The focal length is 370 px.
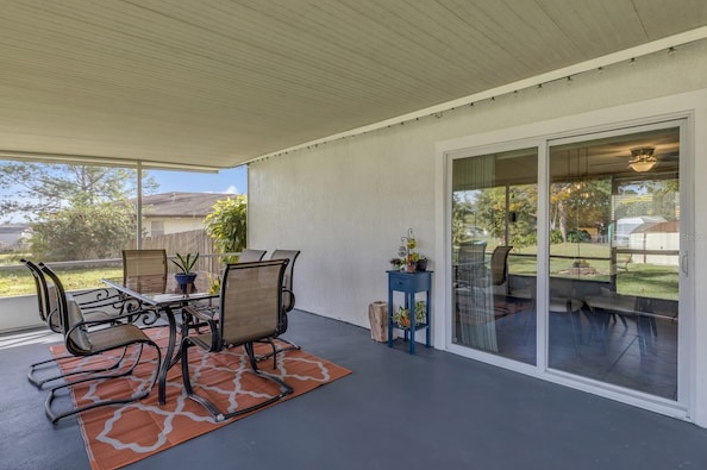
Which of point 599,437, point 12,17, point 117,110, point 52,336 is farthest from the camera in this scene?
point 52,336

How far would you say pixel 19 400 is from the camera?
2825 millimetres

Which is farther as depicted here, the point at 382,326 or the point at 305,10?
the point at 382,326

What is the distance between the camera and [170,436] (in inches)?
91.2

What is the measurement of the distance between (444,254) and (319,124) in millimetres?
2121

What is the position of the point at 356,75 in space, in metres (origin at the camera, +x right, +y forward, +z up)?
(0.02, 3.00, 1.30)

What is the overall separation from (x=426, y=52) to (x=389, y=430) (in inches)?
102

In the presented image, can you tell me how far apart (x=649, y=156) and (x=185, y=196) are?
24.3 ft

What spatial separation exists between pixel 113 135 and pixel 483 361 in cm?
507

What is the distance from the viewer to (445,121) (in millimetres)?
3892

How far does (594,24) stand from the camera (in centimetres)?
229

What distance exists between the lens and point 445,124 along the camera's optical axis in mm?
3894

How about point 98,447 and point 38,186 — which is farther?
point 38,186

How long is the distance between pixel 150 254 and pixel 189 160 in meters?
2.38

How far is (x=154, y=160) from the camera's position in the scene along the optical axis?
6.29m

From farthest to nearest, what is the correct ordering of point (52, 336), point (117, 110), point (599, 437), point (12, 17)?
point (52, 336) > point (117, 110) > point (599, 437) > point (12, 17)

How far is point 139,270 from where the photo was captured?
179 inches

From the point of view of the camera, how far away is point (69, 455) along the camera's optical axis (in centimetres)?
213

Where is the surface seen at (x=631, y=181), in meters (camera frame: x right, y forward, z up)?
(2.09, 2.83, 0.40)

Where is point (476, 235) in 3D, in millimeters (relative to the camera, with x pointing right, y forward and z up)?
(1242, 3762, -1)

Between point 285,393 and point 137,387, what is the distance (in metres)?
1.28

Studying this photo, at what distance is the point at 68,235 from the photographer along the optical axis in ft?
18.2

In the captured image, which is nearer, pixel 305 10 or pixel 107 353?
pixel 305 10
